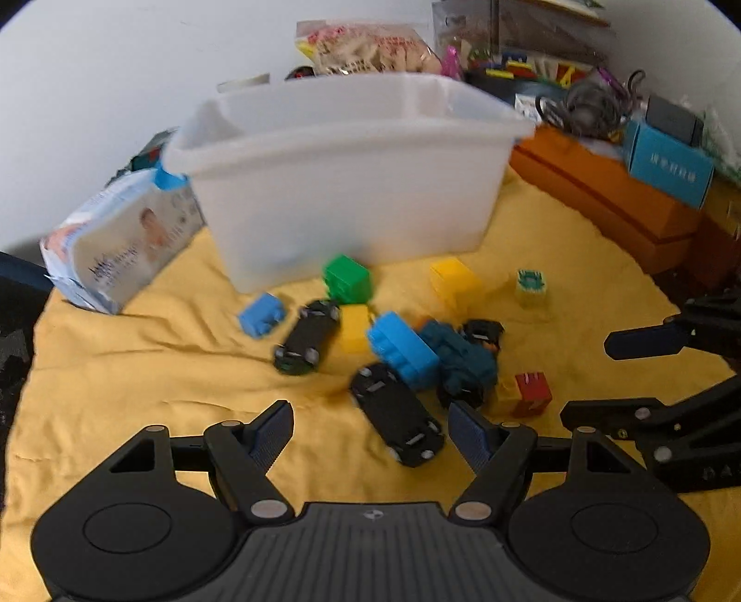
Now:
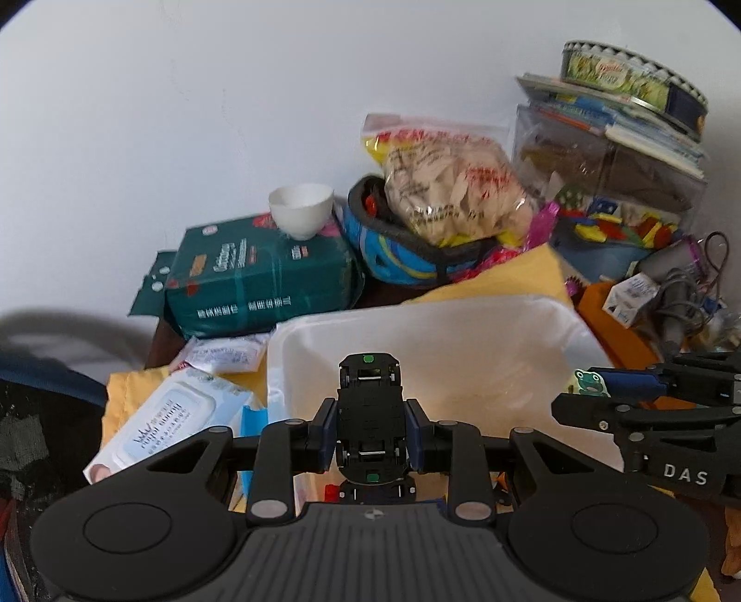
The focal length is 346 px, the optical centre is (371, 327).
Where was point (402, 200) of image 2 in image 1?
[324, 68]
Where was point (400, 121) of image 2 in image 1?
[327, 26]
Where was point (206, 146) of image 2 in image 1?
[168, 66]
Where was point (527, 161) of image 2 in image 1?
[444, 43]
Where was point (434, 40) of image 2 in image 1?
out of view
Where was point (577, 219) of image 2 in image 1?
[486, 66]
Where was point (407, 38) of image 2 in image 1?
out of view
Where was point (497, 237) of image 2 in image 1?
hidden
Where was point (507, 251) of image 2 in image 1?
hidden
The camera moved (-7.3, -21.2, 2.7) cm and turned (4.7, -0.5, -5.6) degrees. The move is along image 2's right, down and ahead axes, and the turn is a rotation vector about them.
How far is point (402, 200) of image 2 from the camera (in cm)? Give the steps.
Same point in image 1: (324, 68)
Lens distortion: too large to triangulate
Depth ≈ 44.1 cm
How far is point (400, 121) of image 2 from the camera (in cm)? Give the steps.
Same point in image 1: (327, 26)
Lens distortion: too large to triangulate
Depth ≈ 48.7 cm
